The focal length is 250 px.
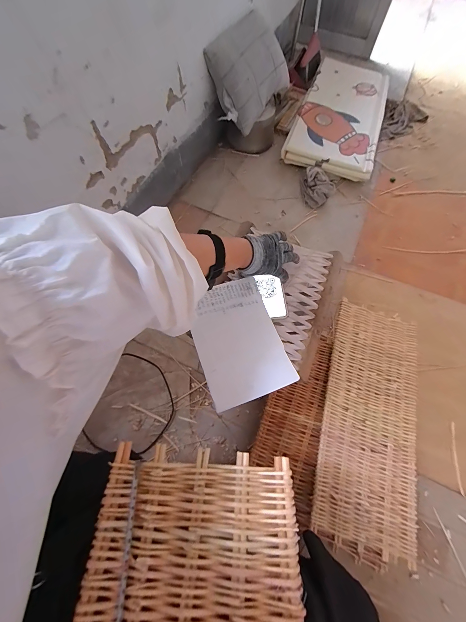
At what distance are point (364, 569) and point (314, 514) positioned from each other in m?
0.212

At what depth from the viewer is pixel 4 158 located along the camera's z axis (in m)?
0.492

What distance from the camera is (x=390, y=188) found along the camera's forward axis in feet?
3.478

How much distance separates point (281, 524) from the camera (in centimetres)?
29.0

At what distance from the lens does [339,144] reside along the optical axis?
1050mm

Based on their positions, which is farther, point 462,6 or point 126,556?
point 462,6

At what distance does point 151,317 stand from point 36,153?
19.88 inches

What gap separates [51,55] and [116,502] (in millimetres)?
738

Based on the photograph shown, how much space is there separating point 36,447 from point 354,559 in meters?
0.737

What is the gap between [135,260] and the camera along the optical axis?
9.48 inches

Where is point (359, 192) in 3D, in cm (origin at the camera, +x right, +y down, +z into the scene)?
(53.3, -50.0, 106.1)

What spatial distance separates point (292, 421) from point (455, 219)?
1.022m

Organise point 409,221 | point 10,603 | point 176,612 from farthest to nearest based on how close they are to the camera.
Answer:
point 409,221, point 176,612, point 10,603

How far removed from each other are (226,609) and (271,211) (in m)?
1.066

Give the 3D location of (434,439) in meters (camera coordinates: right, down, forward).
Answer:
(0.552, 0.352, 0.690)

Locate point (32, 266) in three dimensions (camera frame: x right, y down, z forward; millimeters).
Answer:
(-145, -32, 181)

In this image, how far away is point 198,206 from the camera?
1.036 meters

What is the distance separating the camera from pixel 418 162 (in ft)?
3.629

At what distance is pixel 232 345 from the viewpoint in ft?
1.682

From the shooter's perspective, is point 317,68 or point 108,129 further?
point 317,68

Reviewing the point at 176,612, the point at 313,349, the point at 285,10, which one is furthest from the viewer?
the point at 285,10

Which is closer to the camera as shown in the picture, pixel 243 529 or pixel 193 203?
pixel 243 529

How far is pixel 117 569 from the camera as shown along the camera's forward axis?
280 mm
